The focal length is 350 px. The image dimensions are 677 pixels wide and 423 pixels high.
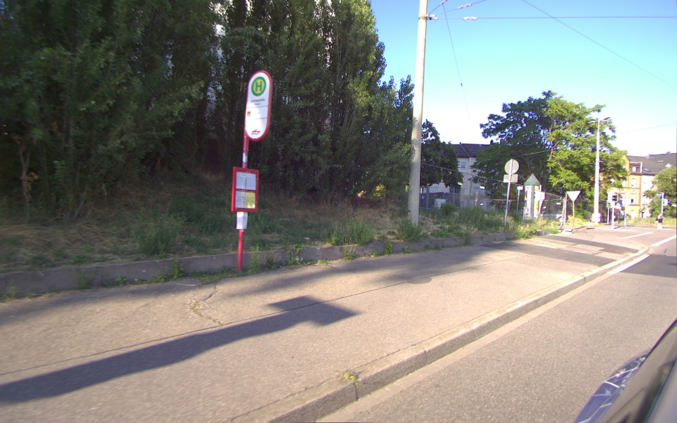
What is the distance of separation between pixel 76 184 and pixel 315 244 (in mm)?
4624

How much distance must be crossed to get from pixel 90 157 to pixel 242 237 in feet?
9.85

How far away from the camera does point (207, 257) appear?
6.00m

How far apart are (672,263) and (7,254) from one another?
1544 centimetres

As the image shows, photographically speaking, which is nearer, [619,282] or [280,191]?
[619,282]

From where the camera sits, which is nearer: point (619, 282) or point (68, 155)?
point (68, 155)

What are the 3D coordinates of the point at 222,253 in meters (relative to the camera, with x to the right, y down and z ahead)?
(-1.96, 0.77, 6.16)

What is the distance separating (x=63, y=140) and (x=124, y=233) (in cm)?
185

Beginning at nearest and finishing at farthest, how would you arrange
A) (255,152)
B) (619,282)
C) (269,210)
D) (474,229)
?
1. (619,282)
2. (269,210)
3. (255,152)
4. (474,229)

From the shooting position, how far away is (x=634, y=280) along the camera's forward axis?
7588 mm

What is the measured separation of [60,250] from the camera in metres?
5.24

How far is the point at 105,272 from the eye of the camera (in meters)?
5.04

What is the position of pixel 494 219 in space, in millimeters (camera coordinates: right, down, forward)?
(6492, 469, 14117)

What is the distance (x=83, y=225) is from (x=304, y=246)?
4.05 metres

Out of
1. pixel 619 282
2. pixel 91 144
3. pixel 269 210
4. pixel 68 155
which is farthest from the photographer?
pixel 269 210

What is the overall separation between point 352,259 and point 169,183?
5034 mm

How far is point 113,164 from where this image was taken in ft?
21.3

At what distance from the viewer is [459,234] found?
1129cm

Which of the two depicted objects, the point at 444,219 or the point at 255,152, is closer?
the point at 255,152

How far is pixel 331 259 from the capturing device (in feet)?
25.2

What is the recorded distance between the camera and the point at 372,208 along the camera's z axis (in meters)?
12.2

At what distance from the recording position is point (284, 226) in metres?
8.57

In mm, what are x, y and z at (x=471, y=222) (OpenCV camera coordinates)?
(5411, 559, 13710)
